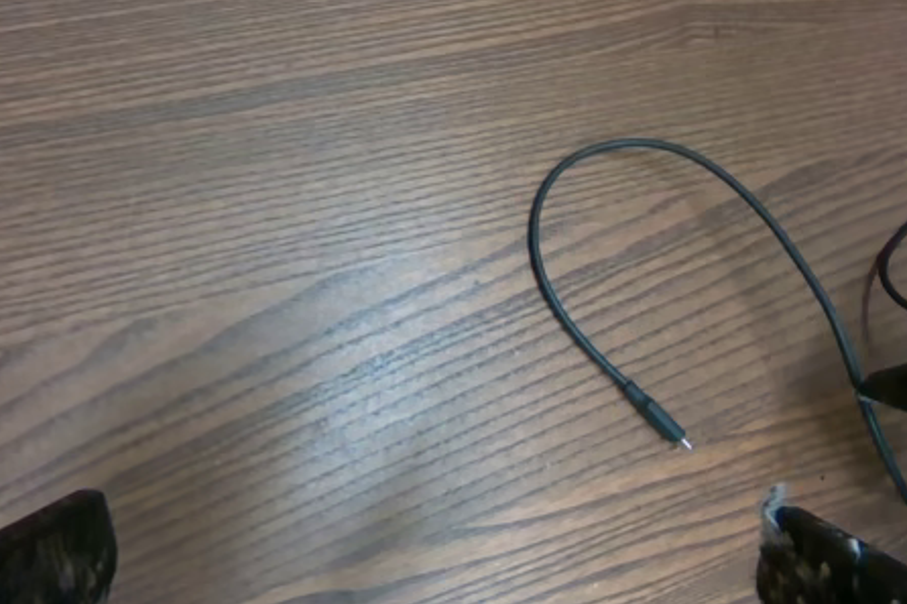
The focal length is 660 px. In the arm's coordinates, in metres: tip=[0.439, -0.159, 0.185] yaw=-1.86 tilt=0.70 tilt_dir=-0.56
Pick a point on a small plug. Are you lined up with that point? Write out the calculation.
Small plug: pixel (659, 419)
Where the gripper would land if lowered vertically: (342, 473)
Gap right in the picture: about 0.146 m
Gap up in the picture: about 0.026 m
Picture right, in the arm's axes = (cos(yaw), sin(yaw)) = (cos(-1.86), sin(-1.86)) = (-0.285, -0.958)
Picture up, in the arm's axes = (-sin(yaw), cos(yaw)) = (0.958, -0.285)
Move = gap right * picture right + gap up * picture up = 0.146 * (-0.285, -0.958) + 0.026 * (0.958, -0.285) = (-0.017, -0.147) m
Target = tip + move = (0.439, -0.159) + (-0.017, -0.147) = (0.422, -0.306) m
Distance to move = sqrt((-0.017)^2 + (-0.147)^2) = 0.148 m
Lined up (within 0.02 m)? 0.148 >= 0.02, so no
